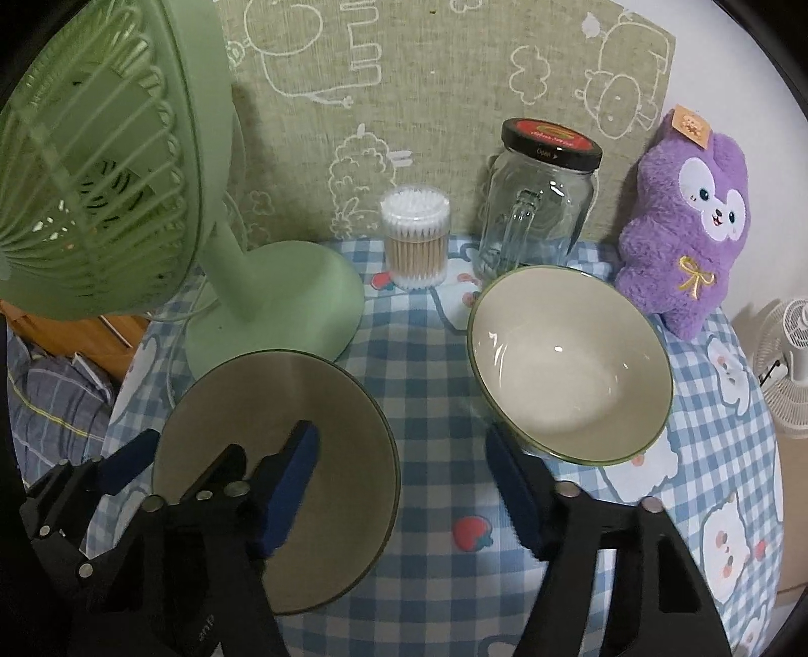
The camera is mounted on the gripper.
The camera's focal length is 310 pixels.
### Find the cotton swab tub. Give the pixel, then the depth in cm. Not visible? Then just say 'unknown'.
(414, 235), 22 centimeters

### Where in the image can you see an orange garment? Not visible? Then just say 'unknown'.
unknown

